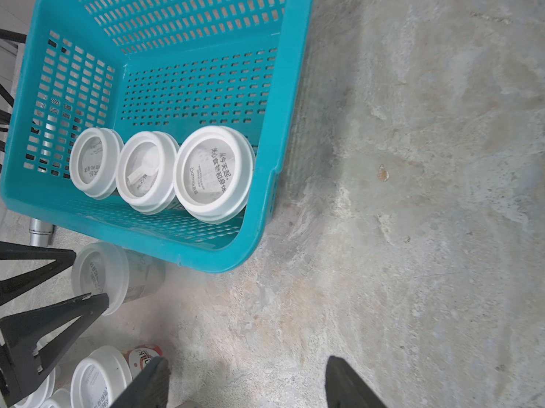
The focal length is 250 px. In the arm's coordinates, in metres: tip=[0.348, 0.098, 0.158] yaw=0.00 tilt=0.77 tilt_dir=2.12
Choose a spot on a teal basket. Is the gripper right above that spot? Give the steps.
Teal basket: pixel (172, 63)
Going straight down, the gripper lands at: (321, 311)
Error right in the picture ≈ -0.182 m
Error up in the picture ≈ 0.294 m
Picture right, in the arm's axes = (cos(yaw), sin(yaw)) = (cos(0.00), sin(0.00)) = (1.000, 0.000)
Picture up, in the arm's axes = (-sin(yaw), cos(yaw)) = (0.000, 1.000)
Move = error right * picture right + error up * picture up = -0.182 * (1.000, 0.000) + 0.294 * (0.000, 1.000) = (-0.182, 0.294) m
Target = tip + move = (0.348, 0.098) + (-0.182, 0.294) = (0.166, 0.392) m
Distance to move = sqrt((-0.182)^2 + 0.294^2) = 0.346 m
Lined up (within 0.02 m)? 0.346 >= 0.02, so no
